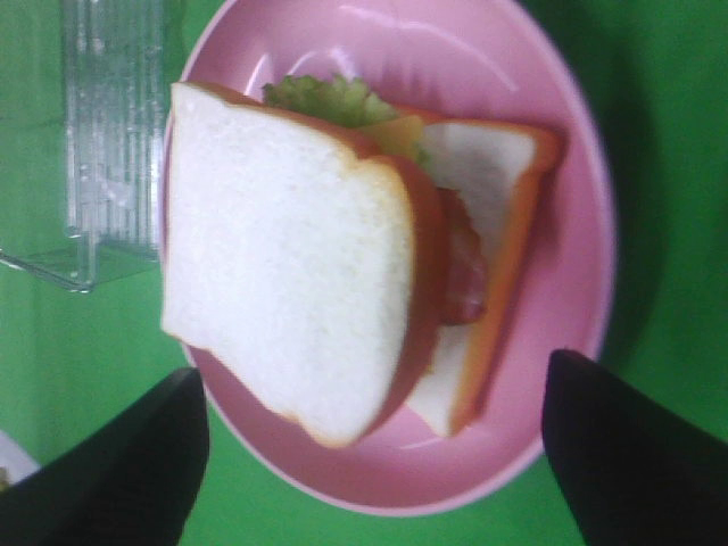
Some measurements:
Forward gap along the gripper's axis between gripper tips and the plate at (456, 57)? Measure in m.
Around 0.115 m forward.
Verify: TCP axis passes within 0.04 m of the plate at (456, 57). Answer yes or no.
No
